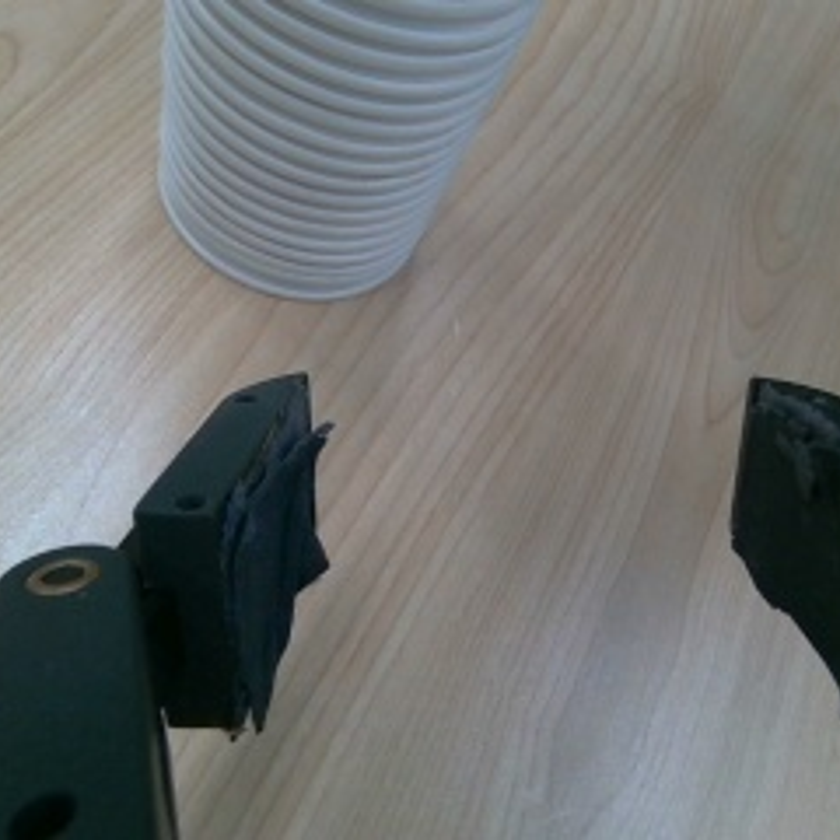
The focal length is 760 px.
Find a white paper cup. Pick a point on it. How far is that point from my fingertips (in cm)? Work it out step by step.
Where the fingertips would meet: pixel (519, 434), depth ~ 11.2 cm
White paper cup: pixel (330, 96), depth ~ 14.0 cm
Ahead = object depth - fingertip depth = 14.0 - 11.2 = 2.8 cm
Right of the fingertips ~ -3.2 cm
Down from the fingertips ~ -6.2 cm
Distance = sqrt(ahead**2 + right**2 + down**2) = sqrt(2.8**2 + (-3.2)**2 + (-6.2)**2) = 7.5 cm
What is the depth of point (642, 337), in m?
0.234
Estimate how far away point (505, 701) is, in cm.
17.1
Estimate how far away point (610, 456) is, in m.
0.211
